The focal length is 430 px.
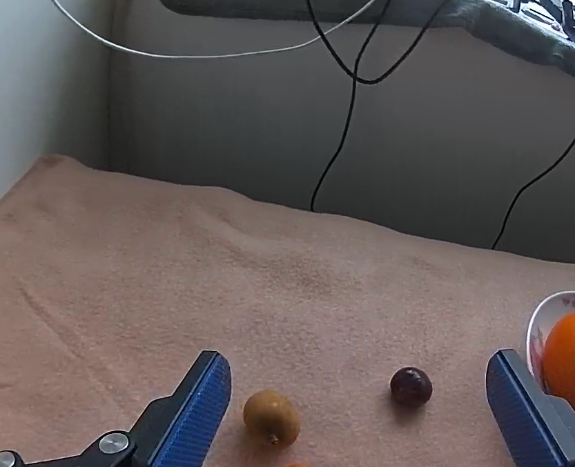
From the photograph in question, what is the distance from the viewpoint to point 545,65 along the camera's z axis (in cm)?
36.9

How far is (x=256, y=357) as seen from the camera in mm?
238

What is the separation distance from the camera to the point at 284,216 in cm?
33.6

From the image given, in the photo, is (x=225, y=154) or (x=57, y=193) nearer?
(x=57, y=193)

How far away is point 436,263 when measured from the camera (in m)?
0.326

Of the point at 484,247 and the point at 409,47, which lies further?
the point at 484,247

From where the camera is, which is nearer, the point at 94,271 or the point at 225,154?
the point at 94,271

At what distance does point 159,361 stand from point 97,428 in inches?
2.11

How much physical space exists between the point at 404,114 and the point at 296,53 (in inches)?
5.13

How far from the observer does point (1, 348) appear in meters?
0.200

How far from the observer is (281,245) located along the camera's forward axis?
30.8 centimetres

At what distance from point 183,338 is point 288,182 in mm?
283

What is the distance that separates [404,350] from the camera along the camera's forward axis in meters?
0.255

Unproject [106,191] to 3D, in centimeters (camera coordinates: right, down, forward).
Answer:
(-14.6, -3.4, 31.8)

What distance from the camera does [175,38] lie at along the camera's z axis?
403 millimetres

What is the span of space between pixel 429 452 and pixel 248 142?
1.193ft

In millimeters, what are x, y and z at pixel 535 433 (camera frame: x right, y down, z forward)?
(50, 42, 70)
